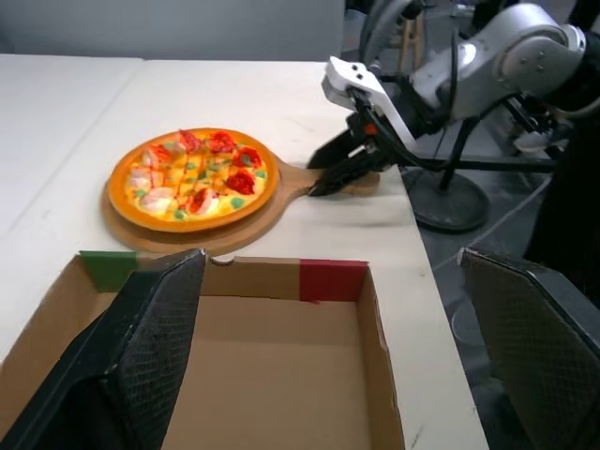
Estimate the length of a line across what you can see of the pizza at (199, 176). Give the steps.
Physical size ≈ 14.0 cm
Edges: (125, 176), (269, 176)
Size in pixels = 269 - 125 = 144 px
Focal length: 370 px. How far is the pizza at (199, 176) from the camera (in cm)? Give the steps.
Depth = focal length · physical size / size in pixels = 370 · 14.0 / 144 = 36.0 cm
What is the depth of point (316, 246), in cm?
33.5
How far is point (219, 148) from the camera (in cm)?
38.9
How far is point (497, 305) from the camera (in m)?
0.085
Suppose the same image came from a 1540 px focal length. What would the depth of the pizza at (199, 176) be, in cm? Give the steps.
Depth = focal length · physical size / size in pixels = 1540 · 14.0 / 144 = 149.7 cm
